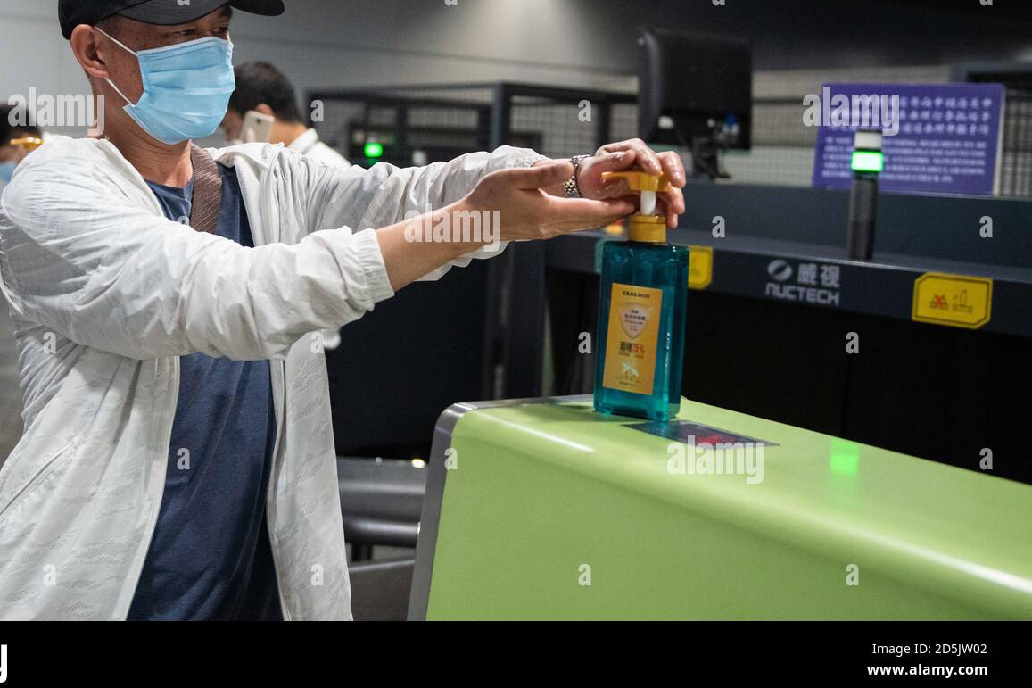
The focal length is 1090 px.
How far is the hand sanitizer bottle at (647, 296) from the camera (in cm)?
96.8
